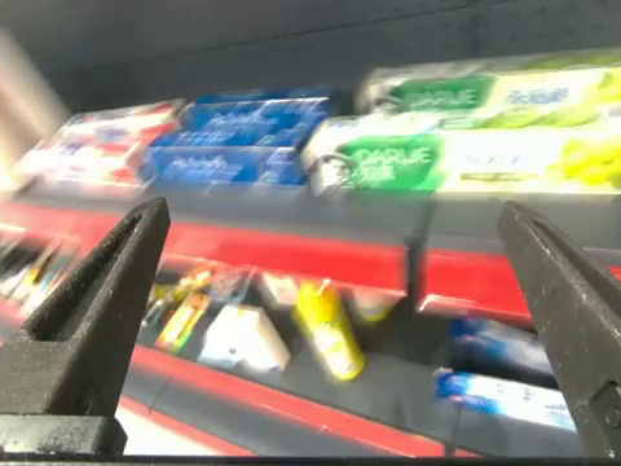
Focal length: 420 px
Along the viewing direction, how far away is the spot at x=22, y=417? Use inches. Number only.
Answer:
2.4
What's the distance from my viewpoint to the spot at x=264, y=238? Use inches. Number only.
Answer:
14.5
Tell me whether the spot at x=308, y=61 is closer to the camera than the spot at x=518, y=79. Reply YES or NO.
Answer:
NO
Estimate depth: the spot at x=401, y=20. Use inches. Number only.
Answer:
19.1
